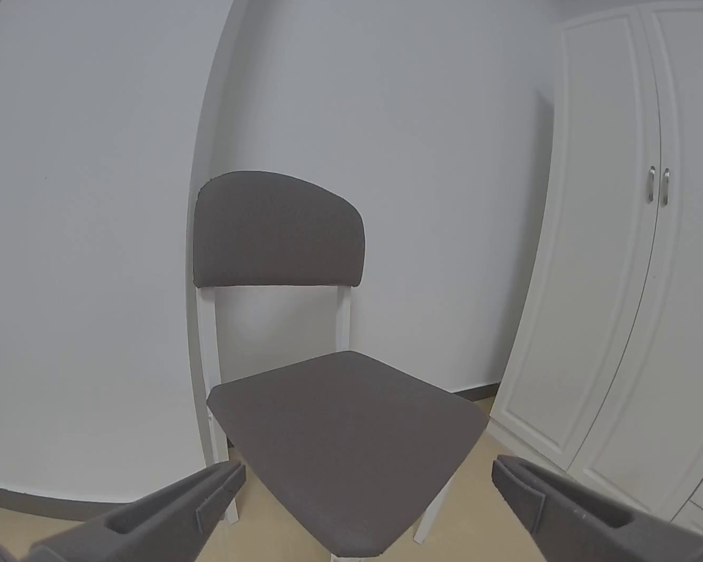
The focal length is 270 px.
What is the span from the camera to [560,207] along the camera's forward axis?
80.3 cm

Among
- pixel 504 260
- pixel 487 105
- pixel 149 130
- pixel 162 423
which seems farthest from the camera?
pixel 504 260

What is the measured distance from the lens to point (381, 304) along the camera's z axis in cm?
90.9

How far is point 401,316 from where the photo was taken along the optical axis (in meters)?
0.950

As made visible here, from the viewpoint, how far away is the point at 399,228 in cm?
88.6

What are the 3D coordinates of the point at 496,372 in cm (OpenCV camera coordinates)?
(76.0, 45.6, 125.9)

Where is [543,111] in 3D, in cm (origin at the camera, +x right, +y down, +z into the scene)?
(89.8, -85.5, 105.2)

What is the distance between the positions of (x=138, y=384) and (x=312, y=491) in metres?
0.393

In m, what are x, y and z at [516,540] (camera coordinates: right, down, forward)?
(0.466, 0.704, 0.467)

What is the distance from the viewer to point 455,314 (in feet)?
3.455

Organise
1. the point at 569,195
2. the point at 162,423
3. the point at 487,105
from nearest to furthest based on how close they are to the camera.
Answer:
the point at 162,423
the point at 569,195
the point at 487,105

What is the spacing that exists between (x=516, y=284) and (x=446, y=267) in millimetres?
472

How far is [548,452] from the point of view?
28.13 inches

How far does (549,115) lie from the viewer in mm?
1074

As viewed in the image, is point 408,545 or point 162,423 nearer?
point 162,423

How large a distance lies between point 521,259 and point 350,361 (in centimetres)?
101.8

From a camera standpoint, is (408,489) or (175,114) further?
(175,114)

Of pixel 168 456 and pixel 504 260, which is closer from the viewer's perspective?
pixel 168 456

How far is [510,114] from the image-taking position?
3.198 feet

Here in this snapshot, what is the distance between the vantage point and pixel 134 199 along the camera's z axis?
0.371m

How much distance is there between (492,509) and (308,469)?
0.747m

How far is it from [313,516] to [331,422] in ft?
0.521

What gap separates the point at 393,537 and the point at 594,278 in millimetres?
916
